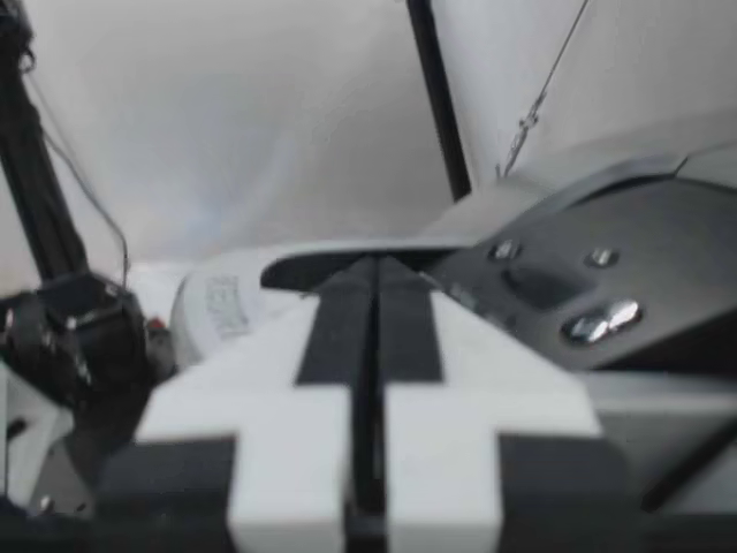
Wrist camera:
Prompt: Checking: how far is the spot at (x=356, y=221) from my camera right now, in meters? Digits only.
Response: 0.896

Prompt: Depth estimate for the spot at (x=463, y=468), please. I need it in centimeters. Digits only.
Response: 6.2

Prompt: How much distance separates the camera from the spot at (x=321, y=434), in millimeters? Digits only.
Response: 66

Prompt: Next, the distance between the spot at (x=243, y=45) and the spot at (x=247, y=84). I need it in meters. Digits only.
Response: 0.042

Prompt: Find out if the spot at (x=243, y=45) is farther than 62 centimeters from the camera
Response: Yep.

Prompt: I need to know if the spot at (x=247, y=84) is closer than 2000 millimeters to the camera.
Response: Yep.

